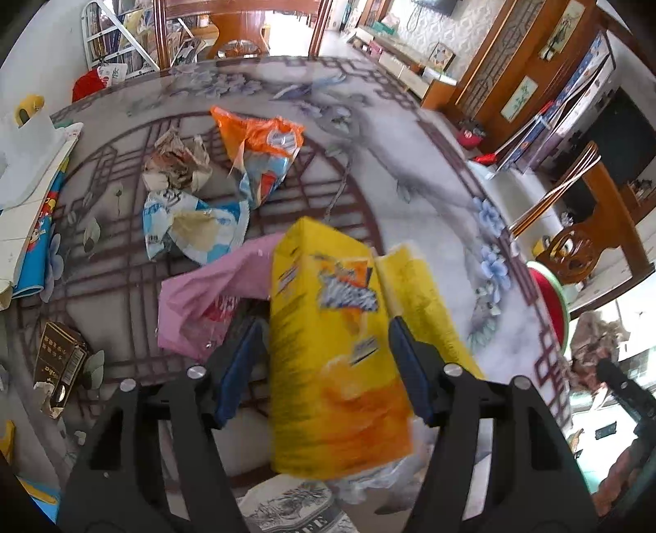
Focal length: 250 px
The z-distance from the camera to point <350, 211> is 251 mm.
The z-distance from the camera to point <385, 231> is 248 mm.
The z-distance from the camera to point <512, 190> is 1810 mm.
